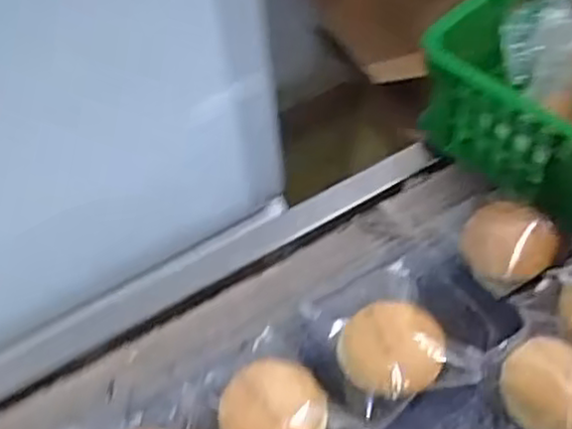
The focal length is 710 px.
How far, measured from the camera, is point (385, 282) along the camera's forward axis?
77.0 centimetres

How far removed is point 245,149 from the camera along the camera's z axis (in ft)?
3.335

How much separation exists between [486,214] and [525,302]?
107mm

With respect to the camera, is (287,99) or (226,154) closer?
(226,154)

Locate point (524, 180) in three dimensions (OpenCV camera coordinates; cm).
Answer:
(26.1, -3.8, 78.8)

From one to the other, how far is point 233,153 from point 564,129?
48.1 cm

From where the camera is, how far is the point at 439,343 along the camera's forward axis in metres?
0.693

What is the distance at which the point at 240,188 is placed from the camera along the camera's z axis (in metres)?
1.061

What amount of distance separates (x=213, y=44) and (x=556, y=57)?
1.369 feet

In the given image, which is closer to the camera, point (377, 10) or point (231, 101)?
point (231, 101)

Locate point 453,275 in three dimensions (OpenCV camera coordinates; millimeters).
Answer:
(178, 65, 762)

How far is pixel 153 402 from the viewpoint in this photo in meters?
0.721

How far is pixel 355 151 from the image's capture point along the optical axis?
1.628m

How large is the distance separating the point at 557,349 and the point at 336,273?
241 mm

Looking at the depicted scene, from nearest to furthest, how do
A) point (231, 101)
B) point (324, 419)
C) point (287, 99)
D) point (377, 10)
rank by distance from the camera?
point (324, 419)
point (231, 101)
point (377, 10)
point (287, 99)

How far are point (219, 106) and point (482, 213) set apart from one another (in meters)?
0.398

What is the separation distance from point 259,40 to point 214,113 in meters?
0.145

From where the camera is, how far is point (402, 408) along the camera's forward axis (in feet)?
2.201

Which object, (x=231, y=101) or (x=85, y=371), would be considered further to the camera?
(x=231, y=101)

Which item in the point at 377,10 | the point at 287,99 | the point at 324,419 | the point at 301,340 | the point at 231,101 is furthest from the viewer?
the point at 287,99

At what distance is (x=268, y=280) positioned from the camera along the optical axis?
797mm

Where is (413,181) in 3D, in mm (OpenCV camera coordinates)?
(153, -40, 858)

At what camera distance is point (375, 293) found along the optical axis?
771 millimetres
